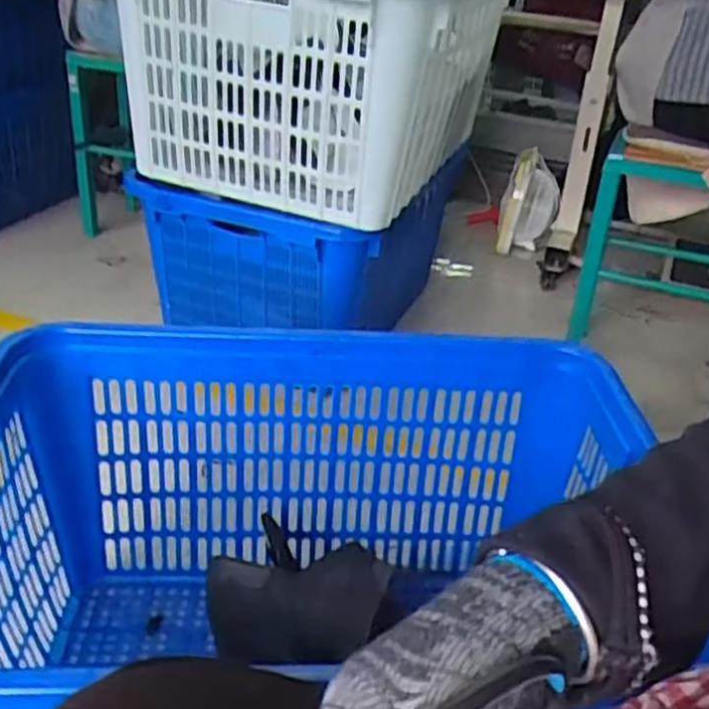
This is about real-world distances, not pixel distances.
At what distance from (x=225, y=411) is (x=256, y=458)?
0.291ft

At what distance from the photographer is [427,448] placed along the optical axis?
105.3cm

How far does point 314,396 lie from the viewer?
101.3 cm

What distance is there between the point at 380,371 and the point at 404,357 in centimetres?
3.6

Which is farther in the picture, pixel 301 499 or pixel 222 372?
pixel 301 499

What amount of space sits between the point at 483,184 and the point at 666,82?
47.31 inches

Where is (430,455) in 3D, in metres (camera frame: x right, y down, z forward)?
(0.104, 0.139, 1.058)

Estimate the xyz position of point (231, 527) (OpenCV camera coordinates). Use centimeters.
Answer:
(-17.4, 24.4, 110.3)

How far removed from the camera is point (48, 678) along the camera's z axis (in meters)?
0.55

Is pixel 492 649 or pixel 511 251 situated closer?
pixel 492 649

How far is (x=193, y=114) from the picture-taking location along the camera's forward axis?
4.161 ft

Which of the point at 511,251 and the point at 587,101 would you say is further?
the point at 511,251

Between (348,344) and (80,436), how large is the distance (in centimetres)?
36.4

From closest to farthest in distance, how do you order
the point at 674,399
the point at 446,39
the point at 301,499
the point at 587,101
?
the point at 301,499 < the point at 446,39 < the point at 674,399 < the point at 587,101

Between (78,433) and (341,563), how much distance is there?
37.4 centimetres

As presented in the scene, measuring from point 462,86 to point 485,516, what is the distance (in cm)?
82.7

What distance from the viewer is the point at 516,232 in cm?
223.6

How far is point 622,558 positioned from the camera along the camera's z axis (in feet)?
1.01

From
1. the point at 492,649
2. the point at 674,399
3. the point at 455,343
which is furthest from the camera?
the point at 674,399

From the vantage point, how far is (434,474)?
1.07 meters

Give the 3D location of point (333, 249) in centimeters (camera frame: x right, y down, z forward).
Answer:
(-3.6, -18.3, 133.0)

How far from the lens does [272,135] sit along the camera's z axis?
4.033 feet

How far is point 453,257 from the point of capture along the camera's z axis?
8.103 feet
